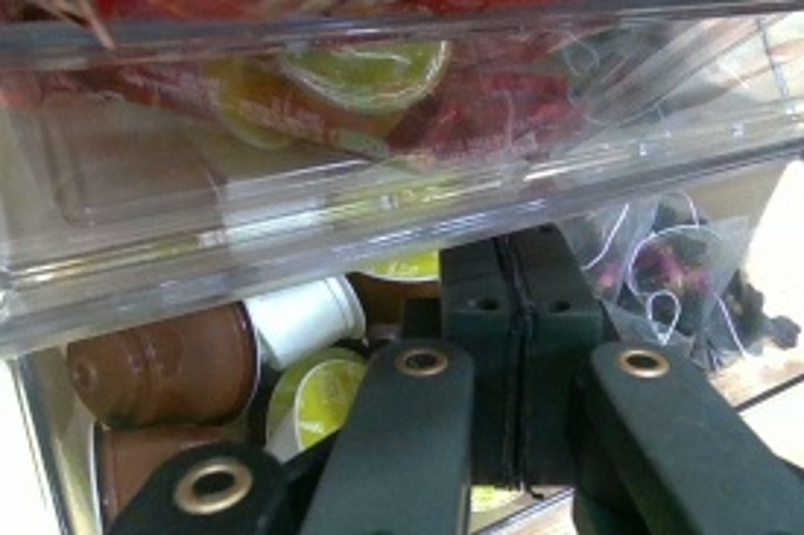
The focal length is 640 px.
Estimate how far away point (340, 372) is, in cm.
18.3
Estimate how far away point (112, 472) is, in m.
0.138
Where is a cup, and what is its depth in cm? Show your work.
Location: (308, 314)
Edge pixels: (258, 335), (359, 304)
Span in the image = √((359 - 258)² + (335 - 304)²) = 106 px
True span ≈ 3.0 cm
Distance = focal length × true span / span in the image = 640 × 3.0 / 106 = 18.1 cm
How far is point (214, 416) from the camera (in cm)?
17.0
